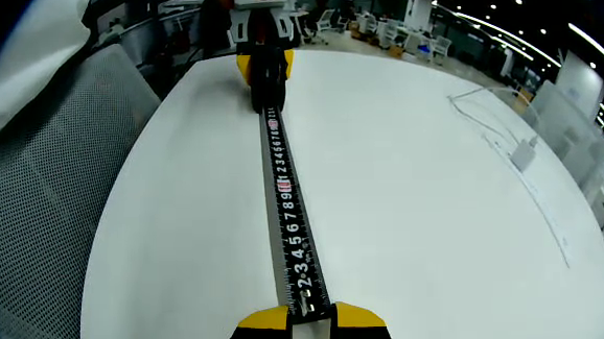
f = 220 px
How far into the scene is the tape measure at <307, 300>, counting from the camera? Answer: Depth: 4.6 inches.
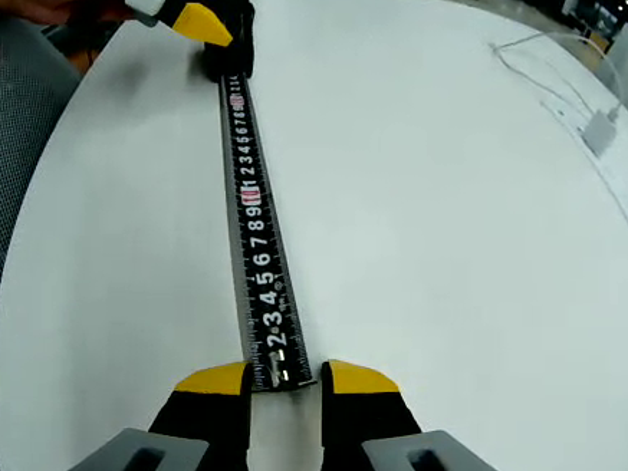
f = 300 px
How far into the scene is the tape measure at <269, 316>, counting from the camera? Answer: Depth: 5.3 inches.
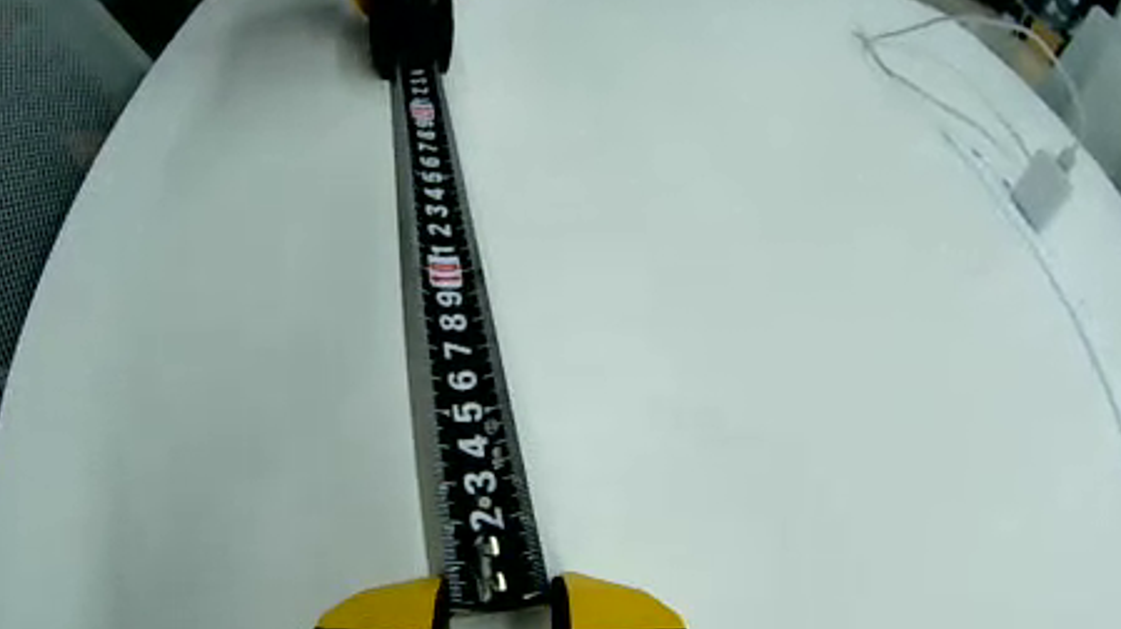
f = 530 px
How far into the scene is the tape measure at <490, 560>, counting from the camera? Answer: Depth: 4.8 inches.
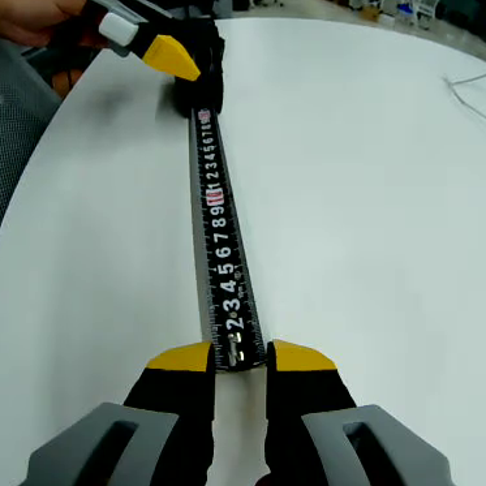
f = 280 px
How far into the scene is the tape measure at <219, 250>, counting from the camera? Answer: Depth: 6.2 inches.
